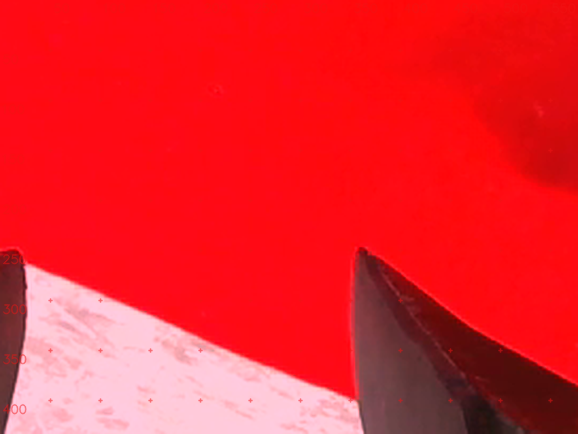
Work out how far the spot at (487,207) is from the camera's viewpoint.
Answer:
Approximately 7.1 inches.
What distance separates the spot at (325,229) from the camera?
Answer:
Approximately 8.0 inches.
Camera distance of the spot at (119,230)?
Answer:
Approximately 9.3 inches.
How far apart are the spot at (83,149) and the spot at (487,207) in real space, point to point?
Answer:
Approximately 4.1 inches.
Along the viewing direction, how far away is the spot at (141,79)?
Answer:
Approximately 7.7 inches.
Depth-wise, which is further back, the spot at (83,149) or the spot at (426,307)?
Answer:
The spot at (83,149).
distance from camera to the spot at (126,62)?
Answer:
Approximately 7.6 inches.
